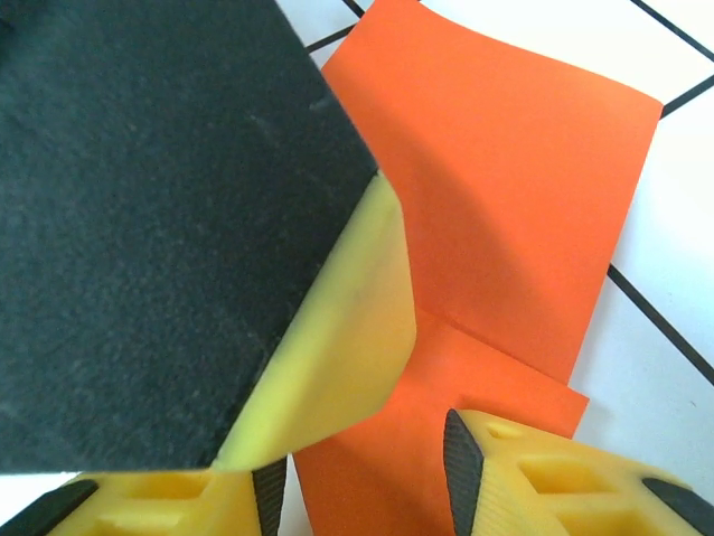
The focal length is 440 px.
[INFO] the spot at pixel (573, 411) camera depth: 11.2 centimetres
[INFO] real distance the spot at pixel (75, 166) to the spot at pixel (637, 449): 13.9 centimetres
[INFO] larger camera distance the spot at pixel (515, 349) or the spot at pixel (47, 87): The spot at pixel (515, 349)
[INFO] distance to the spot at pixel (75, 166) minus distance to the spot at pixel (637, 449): -7.9 centimetres
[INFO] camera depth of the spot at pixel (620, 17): 18.2 centimetres
